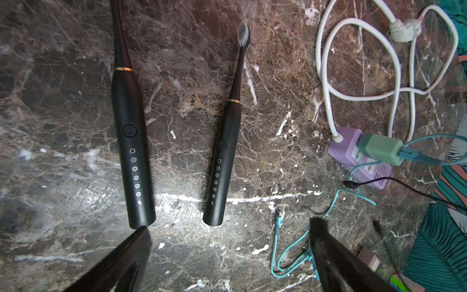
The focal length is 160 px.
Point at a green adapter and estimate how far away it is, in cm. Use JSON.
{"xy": [378, 147], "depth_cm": 23.8}
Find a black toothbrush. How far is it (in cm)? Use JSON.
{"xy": [227, 132], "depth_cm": 17.9}
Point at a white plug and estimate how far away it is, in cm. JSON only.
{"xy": [404, 31], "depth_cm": 28.9}
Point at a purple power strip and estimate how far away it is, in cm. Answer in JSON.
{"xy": [344, 151], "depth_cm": 26.1}
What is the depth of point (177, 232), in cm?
19.6
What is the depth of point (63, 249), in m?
0.15
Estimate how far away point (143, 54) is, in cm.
15.4
